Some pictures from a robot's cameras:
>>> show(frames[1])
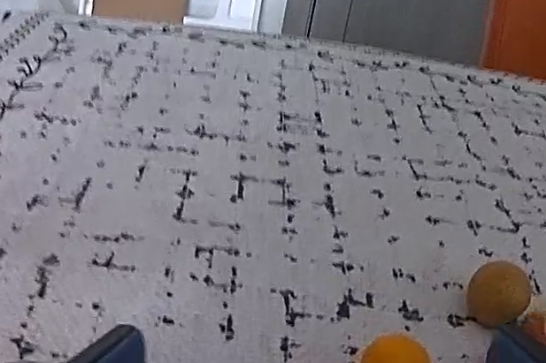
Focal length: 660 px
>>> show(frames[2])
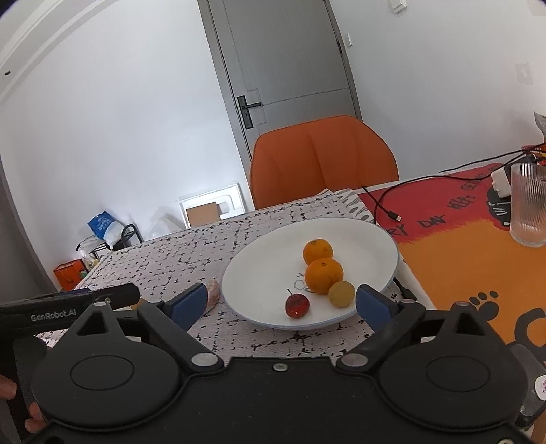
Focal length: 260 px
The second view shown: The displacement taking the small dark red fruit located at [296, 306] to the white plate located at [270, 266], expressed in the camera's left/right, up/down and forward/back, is 1.2 in to the left, 1.0 in up and 3.7 in forward.
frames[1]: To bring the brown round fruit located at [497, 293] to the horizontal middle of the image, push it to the left.
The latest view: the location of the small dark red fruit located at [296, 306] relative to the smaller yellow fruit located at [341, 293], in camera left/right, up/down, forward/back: 1.8 in to the left, 0.5 in down and 0.1 in forward
